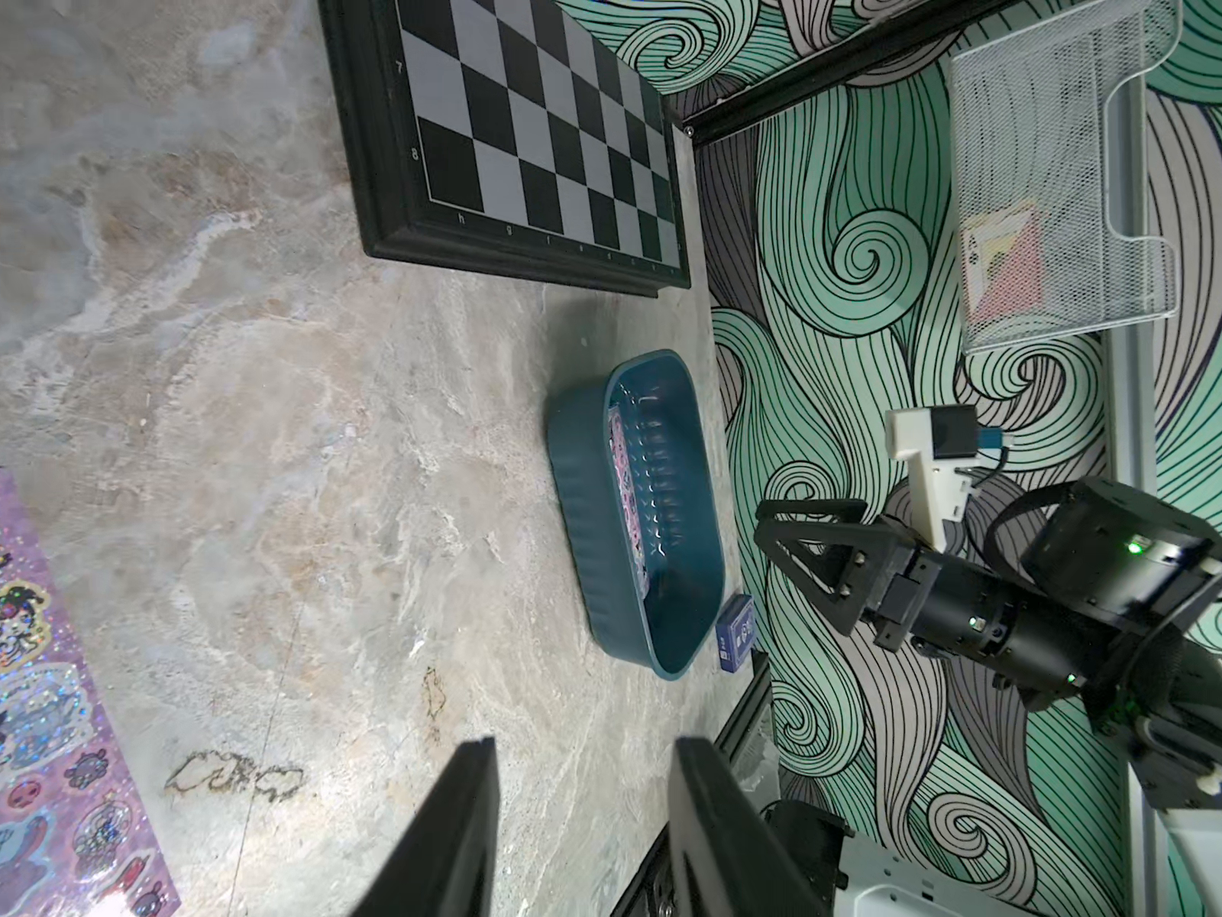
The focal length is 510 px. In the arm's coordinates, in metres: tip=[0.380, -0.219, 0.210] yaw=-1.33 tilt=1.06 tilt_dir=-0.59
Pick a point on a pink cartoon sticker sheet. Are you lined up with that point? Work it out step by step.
Pink cartoon sticker sheet: at (7, 826)
Where the gripper would land, going straight down: (202, 648)
Error right in the picture ≈ -0.050 m
Error up in the picture ≈ -0.047 m
Picture right, in the arm's axes = (cos(yaw), sin(yaw)) = (cos(-1.33), sin(-1.33)) = (0.238, -0.971)
Picture up, in the arm's axes = (-sin(yaw), cos(yaw)) = (0.971, 0.238)
Move = error right × picture right + error up × picture up = -0.050 × (0.238, -0.971) + (-0.047) × (0.971, 0.238) = (-0.058, 0.037) m
Target = tip + move = (0.380, -0.219) + (-0.058, 0.037) = (0.322, -0.182) m
Length of the move = √((-0.058)² + 0.037²) = 0.069 m
Lined up (within 0.02 m)? 0.069 ≥ 0.02, so no
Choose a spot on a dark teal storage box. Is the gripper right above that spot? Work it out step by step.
Dark teal storage box: at (648, 403)
Where the gripper would land, going straight down: (202, 648)
Error right in the picture ≈ 0.340 m
Error up in the picture ≈ 0.172 m
Picture right, in the arm's axes = (cos(yaw), sin(yaw)) = (cos(-1.33), sin(-1.33)) = (0.238, -0.971)
Picture up, in the arm's axes = (-sin(yaw), cos(yaw)) = (0.971, 0.238)
Move = error right × picture right + error up × picture up = 0.340 × (0.238, -0.971) + 0.172 × (0.971, 0.238) = (0.248, -0.289) m
Target = tip + move = (0.380, -0.219) + (0.248, -0.289) = (0.628, -0.508) m
Length of the move = √(0.248² + (-0.289)²) = 0.381 m
Lined up (within 0.02 m)? 0.381 ≥ 0.02, so no
